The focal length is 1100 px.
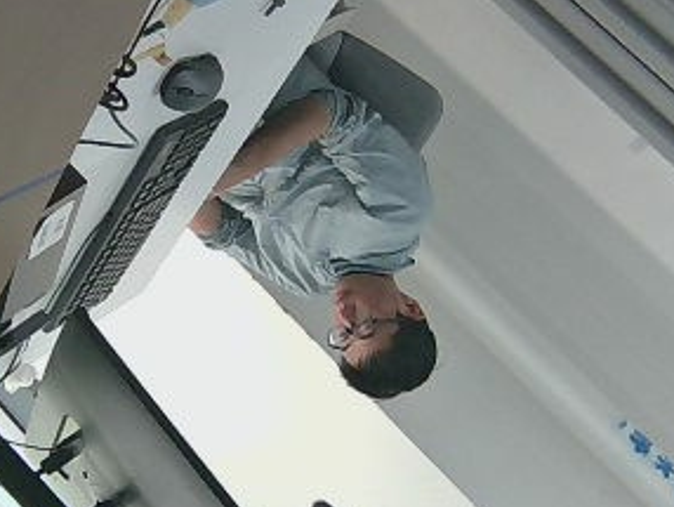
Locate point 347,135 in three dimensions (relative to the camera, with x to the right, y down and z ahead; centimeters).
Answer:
(1.9, -23.0, 216.4)

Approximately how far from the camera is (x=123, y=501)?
1.272 meters

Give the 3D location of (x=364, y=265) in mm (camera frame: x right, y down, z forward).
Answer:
(53, 24, 2244)

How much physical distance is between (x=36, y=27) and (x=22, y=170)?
0.181 meters

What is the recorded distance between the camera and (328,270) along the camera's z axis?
2256 millimetres

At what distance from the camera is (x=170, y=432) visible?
3.620ft

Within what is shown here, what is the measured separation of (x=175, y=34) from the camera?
3.762ft

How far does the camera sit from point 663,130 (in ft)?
1.970

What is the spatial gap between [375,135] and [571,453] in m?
0.973

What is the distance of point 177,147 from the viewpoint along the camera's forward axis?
4.526ft

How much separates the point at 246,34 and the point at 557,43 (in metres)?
0.759

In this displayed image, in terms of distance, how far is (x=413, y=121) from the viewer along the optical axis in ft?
7.253

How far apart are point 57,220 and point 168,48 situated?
0.729 feet

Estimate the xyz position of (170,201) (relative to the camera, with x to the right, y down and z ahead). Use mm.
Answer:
(-245, -77, 1606)

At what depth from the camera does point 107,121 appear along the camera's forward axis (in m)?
1.178

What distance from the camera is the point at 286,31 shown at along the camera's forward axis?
4.693 feet
